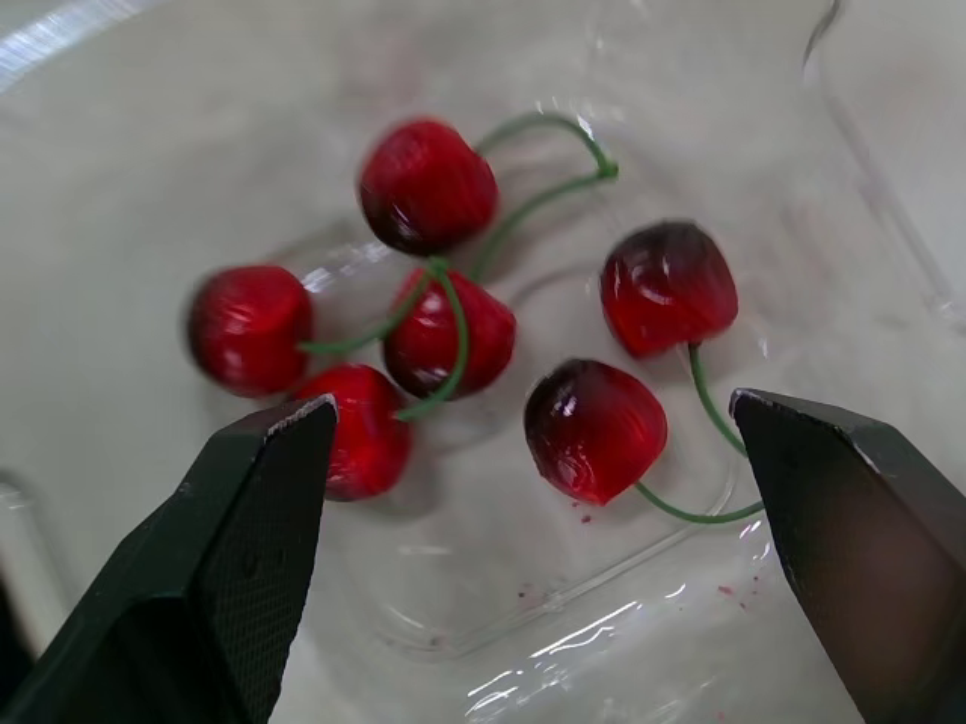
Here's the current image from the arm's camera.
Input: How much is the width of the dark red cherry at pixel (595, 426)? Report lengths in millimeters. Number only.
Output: 31
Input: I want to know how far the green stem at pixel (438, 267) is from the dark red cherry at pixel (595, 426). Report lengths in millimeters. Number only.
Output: 49
